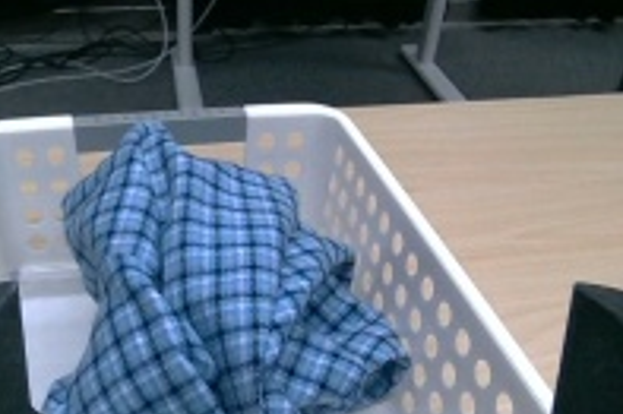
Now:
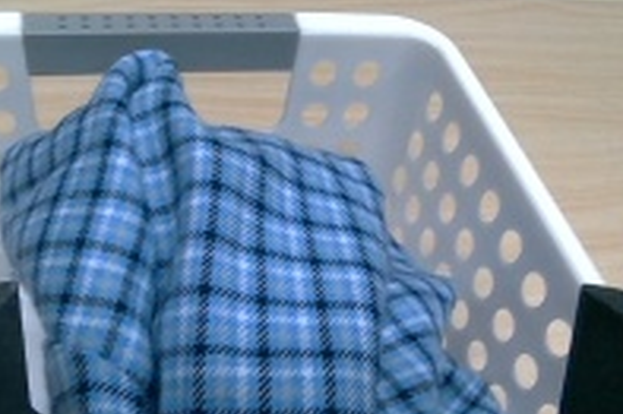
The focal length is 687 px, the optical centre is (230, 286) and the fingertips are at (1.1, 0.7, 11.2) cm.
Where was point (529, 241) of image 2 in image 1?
[406, 236]
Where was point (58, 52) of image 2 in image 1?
[95, 137]
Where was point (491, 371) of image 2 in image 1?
[390, 313]
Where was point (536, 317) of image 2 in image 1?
[414, 281]
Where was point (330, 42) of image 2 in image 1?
[268, 121]
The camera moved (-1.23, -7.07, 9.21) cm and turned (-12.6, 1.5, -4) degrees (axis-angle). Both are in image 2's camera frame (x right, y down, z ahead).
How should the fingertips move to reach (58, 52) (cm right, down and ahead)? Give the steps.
Match in image 1: (95, 137)
Lens distortion: small
Corrected for the turn = (95, 137) rotated by (12.6, -1.5, 4) degrees = (82, -44)
Shift in y = -44 − 52 = -96 px
Pixels from centre = -44 − 286 = -330 px
Depth = (focal length × move down − pixels from centre × move ahead) / shift = (687 × (-7.07) − (-330) × 9.21) / (-96) = (-4857.09 − (-3039.3)) / (-96) = -1817.79 / (-96) = 18.9 cm
Right of the camera = (x − centre x) × depth / focal length = (58 − 230) × 18.9 / 687 = -4.7 cm
Down from the camera = (y − centre y) × depth / focal length = (52 − 286) × 18.9 / 687 = -6.4 cm
From the fingertips = (right, down, depth) − fingertips = (-4.7, -6.4, 18.9) − (1.1, 0.7, 11.2) = (-5.8, -7.1, 7.7) cm
If I closed now, would that point be between the fingertips? no
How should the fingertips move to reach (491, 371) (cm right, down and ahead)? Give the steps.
Match in image 1: (390, 313)
Lens distortion: small
Corrected for the turn = (390, 313) rotated by (12.6, -1.5, 4) degrees = (376, 172)
Shift in y = 172 − 371 = -199 px
Pixels from centre = 172 − 286 = -114 px
Depth = (focal length × move down − pixels from centre × move ahead) / shift = (687 × (-7.07) − (-114) × 9.21) / (-199) = (-4857.09 − (-1049.94)) / (-199) = -3807.15 / (-199) = 19.1 cm
Right of the camera = (x − centre x) × depth / focal length = (491 − 230) × 19.1 / 687 = 7.3 cm
Down from the camera = (y − centre y) × depth / focal length = (371 − 286) × 19.1 / 687 = 2.4 cm
From the fingertips = (right, down, depth) − fingertips = (7.3, 2.4, 19.1) − (1.1, 0.7, 11.2) = (6.2, 1.7, 7.9) cm
If I closed now, would that point be between the fingertips? no
